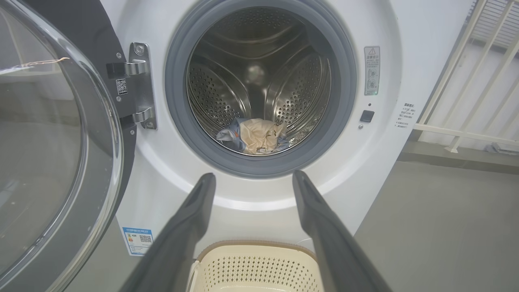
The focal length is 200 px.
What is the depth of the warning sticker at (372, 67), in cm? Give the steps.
Actual span ≈ 7.8 cm
Opposite edges: (372, 46), (372, 95)
Span in the image = 95 - 46 = 49 px
Depth = focal length · actual span / span in the image = 200 · 7.8 / 49 = 31.8 cm
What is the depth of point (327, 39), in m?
0.290
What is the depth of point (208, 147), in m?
0.374
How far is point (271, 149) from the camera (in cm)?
50.9
